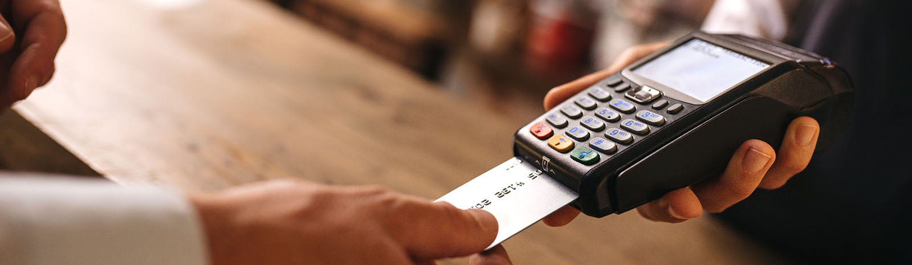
**Question:** Taking the spot at pixel (3,199) as the closer one, how much farther is the terminal keypad at pixel (602,121) (millimetres)?
**Answer:** About 151 mm.

**Question:** What distance is the card machine screen at pixel (700,69) from the camera at (millimetres)?
**Answer:** About 406 mm.

**Question:** Depth estimate for the black plastic casing at pixel (697,126), please. In millimetres, please.
**Answer:** About 361 mm.

**Question:** How far is the spot at pixel (876,28) from where the picture was taken (millimetres)?
**Answer:** About 512 mm.

**Question:** Who's closer to the camera, the spot at pixel (359,199) or the spot at pixel (876,171)?
**Answer:** The spot at pixel (359,199).

